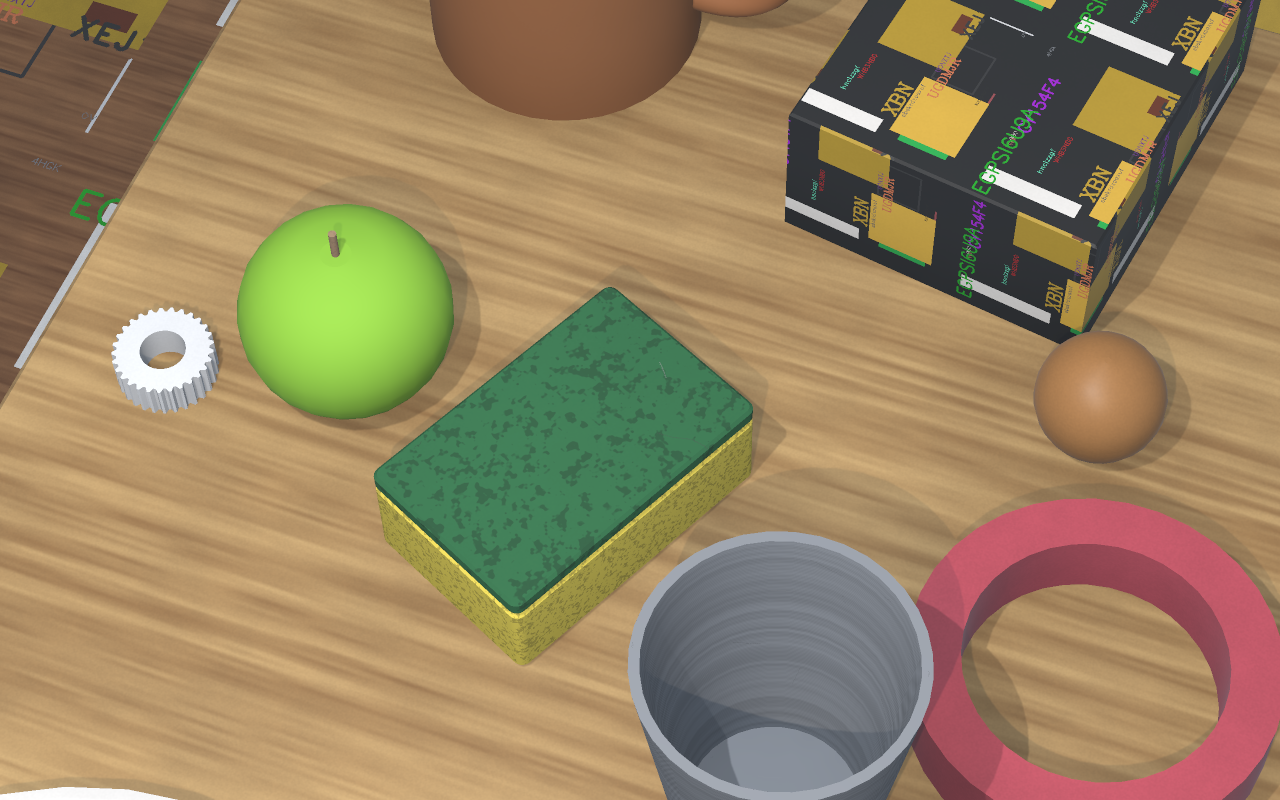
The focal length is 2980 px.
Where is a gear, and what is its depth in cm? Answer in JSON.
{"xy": [155, 342], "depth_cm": 92.8}
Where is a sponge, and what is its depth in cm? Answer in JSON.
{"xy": [565, 473], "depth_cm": 86.3}
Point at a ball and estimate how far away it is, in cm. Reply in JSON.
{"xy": [1100, 397], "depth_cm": 87.6}
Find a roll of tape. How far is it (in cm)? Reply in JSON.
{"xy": [1122, 563], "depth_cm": 86.9}
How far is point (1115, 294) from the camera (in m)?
0.940
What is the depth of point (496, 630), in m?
0.865
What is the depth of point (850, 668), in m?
0.820
